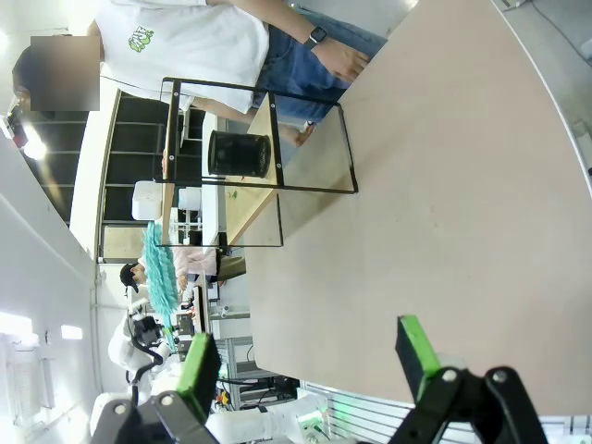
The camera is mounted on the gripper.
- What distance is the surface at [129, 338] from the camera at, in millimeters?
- Looks like 1013 mm.
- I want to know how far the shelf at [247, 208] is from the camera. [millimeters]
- The camera is 709 mm from the shelf at [247, 208].
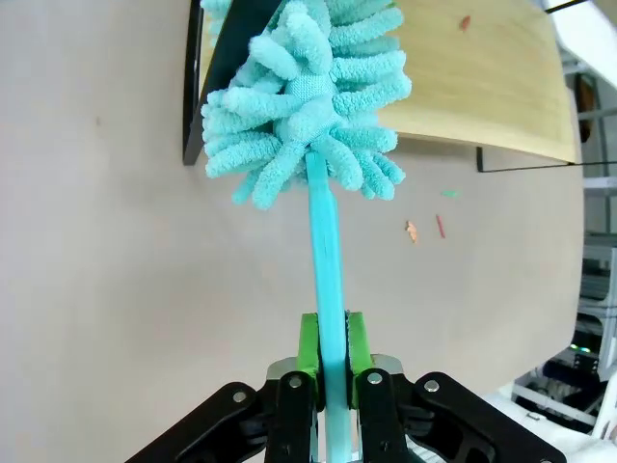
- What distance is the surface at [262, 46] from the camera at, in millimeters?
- Looks like 100 mm.
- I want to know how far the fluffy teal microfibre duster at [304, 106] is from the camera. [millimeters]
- The camera is 113 mm from the fluffy teal microfibre duster at [304, 106].
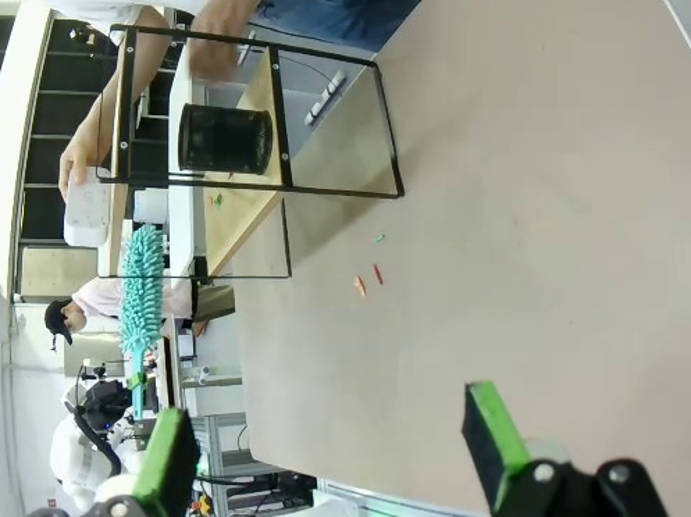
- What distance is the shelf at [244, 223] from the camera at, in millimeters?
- Looks like 673 mm.
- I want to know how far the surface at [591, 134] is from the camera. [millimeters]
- The camera is 368 mm from the surface at [591, 134].
